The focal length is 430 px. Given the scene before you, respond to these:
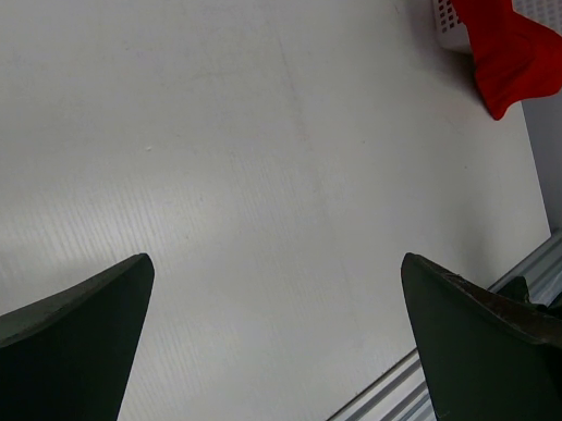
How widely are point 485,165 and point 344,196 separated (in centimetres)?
30.8

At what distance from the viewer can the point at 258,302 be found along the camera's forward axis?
0.399 meters

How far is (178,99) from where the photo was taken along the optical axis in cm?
36.7

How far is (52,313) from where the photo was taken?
91mm

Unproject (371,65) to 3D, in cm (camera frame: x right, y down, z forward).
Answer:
(11.0, -17.5, 51.6)

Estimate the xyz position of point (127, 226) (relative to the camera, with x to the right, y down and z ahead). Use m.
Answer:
(-0.120, 0.013, 0.334)

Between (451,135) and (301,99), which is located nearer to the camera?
(301,99)

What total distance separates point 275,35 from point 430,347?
1.257 ft

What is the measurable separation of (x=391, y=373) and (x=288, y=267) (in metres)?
0.199

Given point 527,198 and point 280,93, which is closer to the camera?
point 280,93

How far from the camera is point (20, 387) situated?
0.245ft

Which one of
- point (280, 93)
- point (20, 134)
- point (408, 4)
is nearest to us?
point (20, 134)

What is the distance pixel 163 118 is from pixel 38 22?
4.32 inches

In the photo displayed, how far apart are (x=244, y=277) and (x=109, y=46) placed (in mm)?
224

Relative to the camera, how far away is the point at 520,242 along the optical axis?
2.317ft

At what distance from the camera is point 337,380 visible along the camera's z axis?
1.473 feet

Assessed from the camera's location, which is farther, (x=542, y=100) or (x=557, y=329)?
(x=542, y=100)

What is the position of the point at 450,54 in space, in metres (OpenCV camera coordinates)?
(0.246, -0.226, 0.620)

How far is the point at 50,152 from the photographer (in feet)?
1.003

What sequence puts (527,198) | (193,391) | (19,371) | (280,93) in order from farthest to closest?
(527,198) → (280,93) → (193,391) → (19,371)

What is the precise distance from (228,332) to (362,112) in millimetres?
290

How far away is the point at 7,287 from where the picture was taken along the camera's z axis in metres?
0.284

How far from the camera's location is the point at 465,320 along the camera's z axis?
9.9cm
